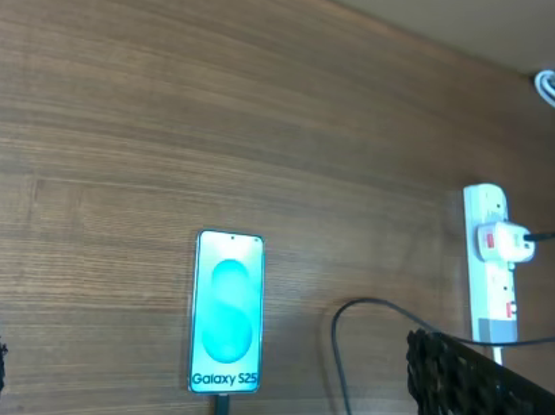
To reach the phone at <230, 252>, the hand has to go right.
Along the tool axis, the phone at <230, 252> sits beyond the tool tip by 28.4 centimeters.
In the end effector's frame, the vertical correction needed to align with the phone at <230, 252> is 16.0 centimeters down.
